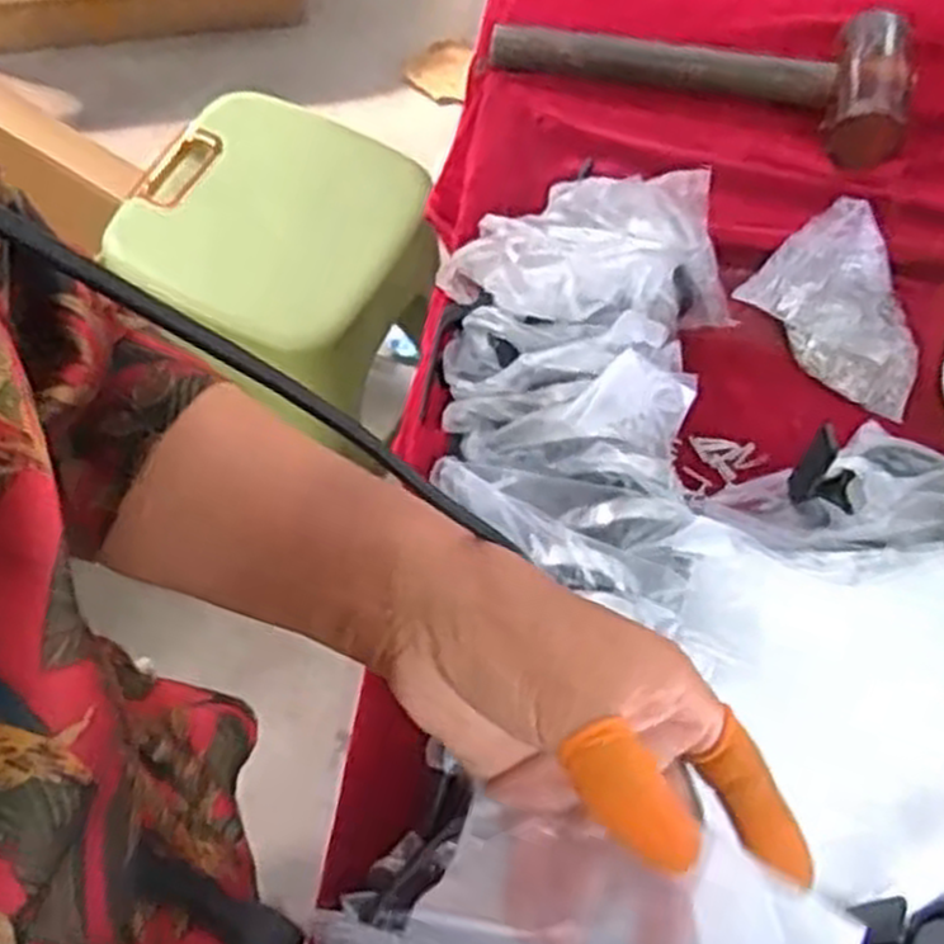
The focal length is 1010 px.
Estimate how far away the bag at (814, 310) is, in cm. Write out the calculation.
Edges: (758, 268), (903, 417)
Physical size parallel to the image plane ≈ 13.4 cm
Apparent size = √((903 − 758)² + (417 − 268)²) = 208 px
Depth = focal length × physical size / apparent size = 1010 × 13.4 / 208 = 65.1 cm
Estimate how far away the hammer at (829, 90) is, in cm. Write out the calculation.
Edges: (488, 69), (910, 50)
Physical size parallel to the image plane ≈ 30.5 cm
Apparent size = √((910 − 488)² + (69 − 50)²) = 422 px
Depth = focal length × physical size / apparent size = 1010 × 30.5 / 422 = 73.0 cm
